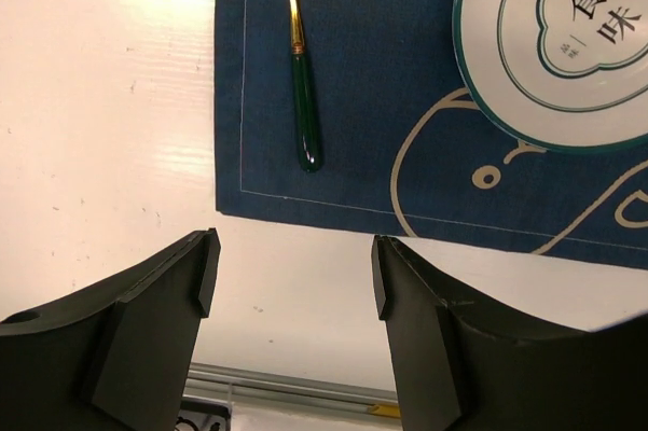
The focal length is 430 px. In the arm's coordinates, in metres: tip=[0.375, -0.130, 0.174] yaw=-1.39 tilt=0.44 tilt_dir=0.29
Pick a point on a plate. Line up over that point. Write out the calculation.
Plate: at (554, 8)
Where the gripper would land: (314, 122)
Gap right in the picture: about 0.142 m
Gap up in the picture: about 0.074 m
Picture right, in the arm's axes = (cos(yaw), sin(yaw)) = (cos(-1.39), sin(-1.39)) = (0.180, -0.984)
Picture up, in the arm's axes = (-sin(yaw), cos(yaw)) = (0.984, 0.180)
Move = gap right * picture right + gap up * picture up = 0.142 * (0.180, -0.984) + 0.074 * (0.984, 0.180) = (0.098, -0.126) m
New position = tip + move = (0.375, -0.130) + (0.098, -0.126) = (0.473, -0.256) m
Distance to move = sqrt(0.098^2 + (-0.126)^2) = 0.160 m
Lined up to begin with (within 0.02 m)? 0.160 >= 0.02, so no
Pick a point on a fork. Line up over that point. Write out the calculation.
Fork: at (311, 153)
Where the gripper would land: (314, 122)
Gap right in the picture: about -0.002 m
Gap up in the picture: about -0.023 m
Picture right, in the arm's axes = (cos(yaw), sin(yaw)) = (cos(-1.39), sin(-1.39)) = (0.180, -0.984)
Picture up, in the arm's axes = (-sin(yaw), cos(yaw)) = (0.984, 0.180)
Move = gap right * picture right + gap up * picture up = -0.002 * (0.180, -0.984) + (-0.023) * (0.984, 0.180) = (-0.023, -0.002) m
New position = tip + move = (0.375, -0.130) + (-0.023, -0.002) = (0.352, -0.132) m
Distance to move = sqrt((-0.023)^2 + (-0.002)^2) = 0.023 m
Lined up to begin with (within 0.02 m)? 0.023 >= 0.02, so no
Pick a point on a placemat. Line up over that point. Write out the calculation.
Placemat: at (418, 165)
Where the gripper would land: (314, 122)
Gap right in the picture: about 0.075 m
Gap up in the picture: about -0.031 m
Picture right, in the arm's axes = (cos(yaw), sin(yaw)) = (cos(-1.39), sin(-1.39)) = (0.180, -0.984)
Picture up, in the arm's axes = (-sin(yaw), cos(yaw)) = (0.984, 0.180)
Move = gap right * picture right + gap up * picture up = 0.075 * (0.180, -0.984) + (-0.031) * (0.984, 0.180) = (-0.017, -0.079) m
New position = tip + move = (0.375, -0.130) + (-0.017, -0.079) = (0.358, -0.209) m
Distance to move = sqrt((-0.017)^2 + (-0.079)^2) = 0.081 m
Lined up to begin with (within 0.02 m)? 0.081 >= 0.02, so no
